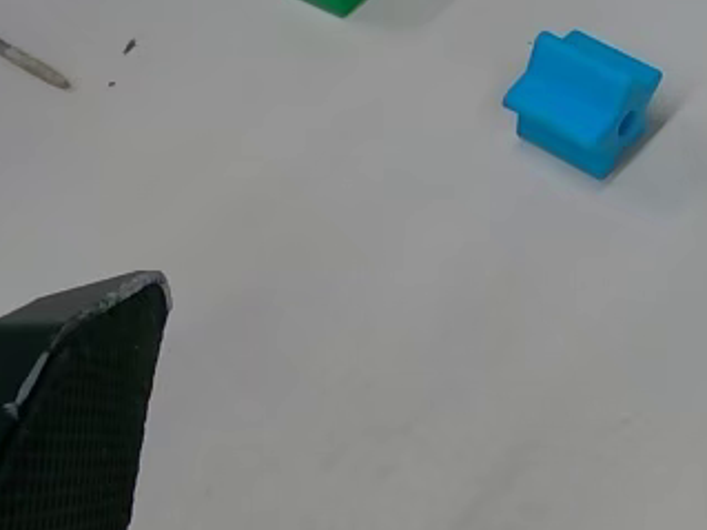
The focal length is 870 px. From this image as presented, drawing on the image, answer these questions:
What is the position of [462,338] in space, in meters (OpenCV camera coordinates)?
(0.027, 0.018, 0.215)

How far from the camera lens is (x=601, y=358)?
0.20m

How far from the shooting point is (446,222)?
236mm

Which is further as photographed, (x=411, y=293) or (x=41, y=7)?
(x=41, y=7)

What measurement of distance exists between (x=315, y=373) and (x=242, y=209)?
60 mm

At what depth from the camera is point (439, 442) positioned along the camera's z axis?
20.1 cm

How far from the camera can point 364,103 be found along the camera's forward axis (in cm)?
26.9

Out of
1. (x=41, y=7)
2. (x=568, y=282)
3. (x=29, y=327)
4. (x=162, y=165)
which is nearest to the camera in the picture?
(x=29, y=327)

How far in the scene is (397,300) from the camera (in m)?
0.23

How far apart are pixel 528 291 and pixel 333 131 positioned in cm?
8.3

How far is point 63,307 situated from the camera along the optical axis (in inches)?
3.39

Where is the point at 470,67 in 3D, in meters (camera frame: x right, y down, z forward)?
(0.037, -0.062, 0.270)

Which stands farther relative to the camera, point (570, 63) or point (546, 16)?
point (546, 16)

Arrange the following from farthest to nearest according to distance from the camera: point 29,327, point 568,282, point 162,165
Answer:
point 162,165 > point 568,282 > point 29,327

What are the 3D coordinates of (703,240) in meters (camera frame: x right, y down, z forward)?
(0.089, -0.006, 0.217)

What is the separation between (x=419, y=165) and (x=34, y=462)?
19.3 centimetres

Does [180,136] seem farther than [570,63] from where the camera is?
Yes

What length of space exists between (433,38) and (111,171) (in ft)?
0.37

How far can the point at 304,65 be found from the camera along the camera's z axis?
0.937 ft

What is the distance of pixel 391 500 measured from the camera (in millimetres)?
196

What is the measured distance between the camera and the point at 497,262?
22.6 centimetres

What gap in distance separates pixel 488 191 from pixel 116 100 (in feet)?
0.44
